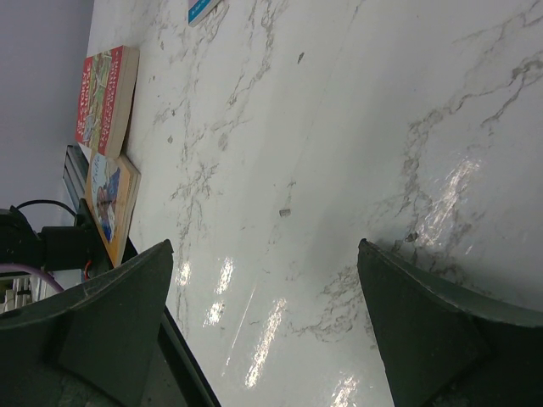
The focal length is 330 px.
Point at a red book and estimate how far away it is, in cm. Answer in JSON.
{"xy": [110, 71], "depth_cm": 40.8}
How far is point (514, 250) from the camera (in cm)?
11.0
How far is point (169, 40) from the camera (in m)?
0.326
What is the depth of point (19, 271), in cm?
41.3
